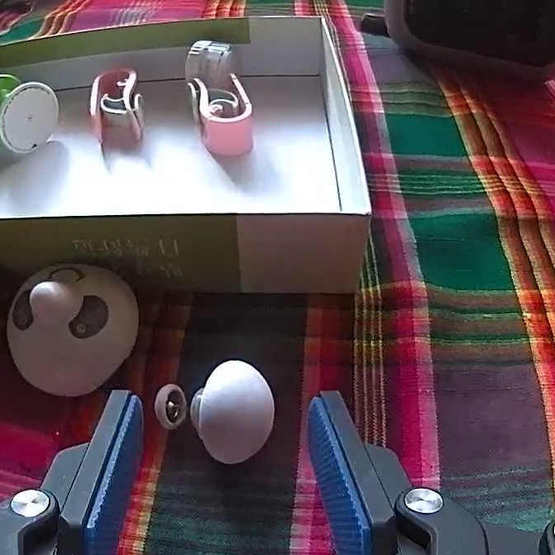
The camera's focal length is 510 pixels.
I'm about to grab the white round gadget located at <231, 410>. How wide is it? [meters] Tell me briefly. Just about 0.020 m.
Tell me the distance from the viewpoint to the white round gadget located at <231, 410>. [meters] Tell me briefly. 0.116 m.
